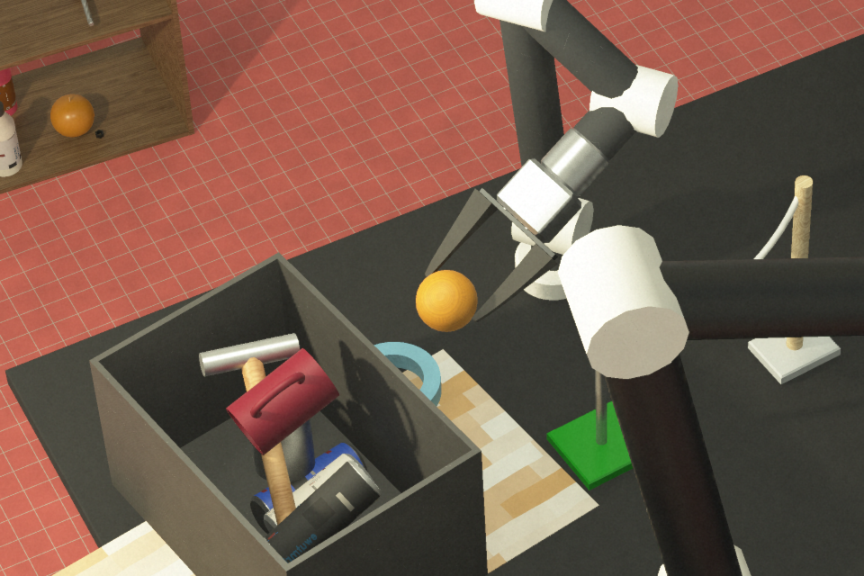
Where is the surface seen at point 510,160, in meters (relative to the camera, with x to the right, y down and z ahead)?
(0.125, -0.203, 5.179)

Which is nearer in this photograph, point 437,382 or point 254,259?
point 437,382

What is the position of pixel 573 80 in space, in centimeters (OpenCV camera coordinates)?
(23.0, -33.7, 529.6)

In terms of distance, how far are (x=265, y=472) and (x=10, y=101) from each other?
5.848 feet

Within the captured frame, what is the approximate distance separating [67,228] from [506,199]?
5.420 ft

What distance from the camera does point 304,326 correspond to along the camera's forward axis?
3.762 m

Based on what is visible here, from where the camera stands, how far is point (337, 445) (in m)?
3.763

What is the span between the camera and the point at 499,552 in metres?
3.706

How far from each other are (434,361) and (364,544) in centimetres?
43.3

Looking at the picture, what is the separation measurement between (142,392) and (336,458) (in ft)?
0.767

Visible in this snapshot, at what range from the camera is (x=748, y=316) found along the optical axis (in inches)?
118.87

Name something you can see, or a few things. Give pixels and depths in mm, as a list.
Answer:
- can (324,512): 3565 mm

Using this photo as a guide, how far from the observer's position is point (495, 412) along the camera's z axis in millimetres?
3846

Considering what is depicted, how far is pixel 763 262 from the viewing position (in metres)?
3.044

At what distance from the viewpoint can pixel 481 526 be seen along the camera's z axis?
3618mm

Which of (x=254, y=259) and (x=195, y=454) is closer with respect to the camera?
(x=195, y=454)

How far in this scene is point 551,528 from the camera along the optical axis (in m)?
3.726

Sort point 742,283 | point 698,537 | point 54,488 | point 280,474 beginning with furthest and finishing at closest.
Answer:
point 54,488 > point 280,474 > point 698,537 > point 742,283
